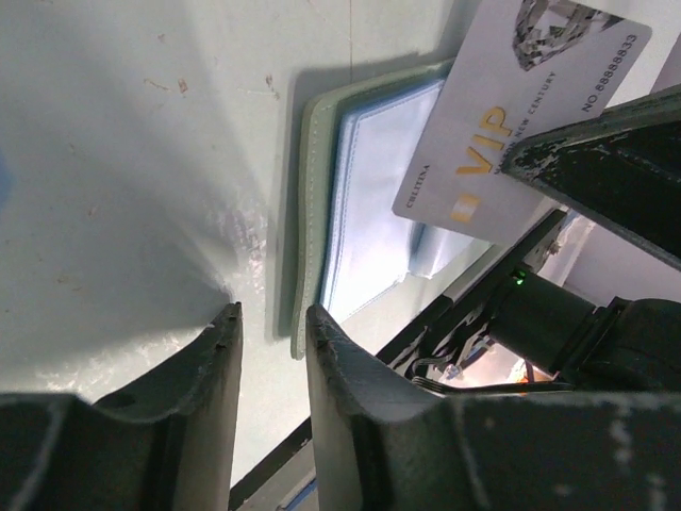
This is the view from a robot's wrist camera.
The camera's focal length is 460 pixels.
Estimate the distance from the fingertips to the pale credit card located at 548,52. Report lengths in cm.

approx 13 cm

